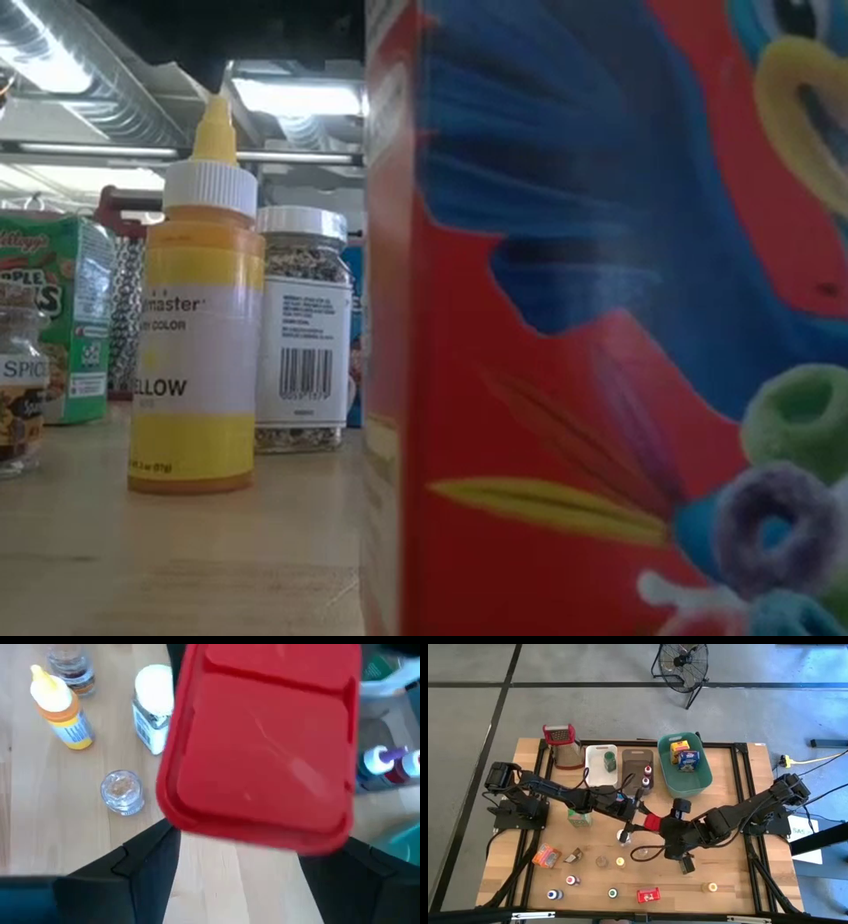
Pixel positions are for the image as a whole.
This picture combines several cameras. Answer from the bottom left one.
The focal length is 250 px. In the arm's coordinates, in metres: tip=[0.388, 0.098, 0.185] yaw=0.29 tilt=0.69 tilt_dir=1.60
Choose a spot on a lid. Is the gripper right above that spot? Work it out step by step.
Lid: pixel (202, 819)
Going straight down, the gripper lands at: (241, 825)
Offset right in the picture ≈ -0.025 m
Offset up in the picture ≈ -0.006 m, ignoring height (the point only appears above the landing spot because of the viewpoint)
Picture right, in the arm's axes = (cos(yaw), sin(yaw)) = (cos(0.29), sin(0.29)) = (0.958, 0.286)
Picture up, in the arm's axes = (-sin(yaw), cos(yaw)) = (-0.286, 0.958)
Move = offset right × picture right + offset up × picture up = -0.025 × (0.958, 0.286) + (-0.006) × (-0.286, 0.958) = (-0.022, -0.013) m
New position = tip + move = (0.388, 0.098) + (-0.022, -0.013) = (0.366, 0.085) m
Length of the move = √((-0.022)² + (-0.013)²) = 0.026 m
Lined up (within 0.02 m)? 0.026 ≥ 0.02, so no
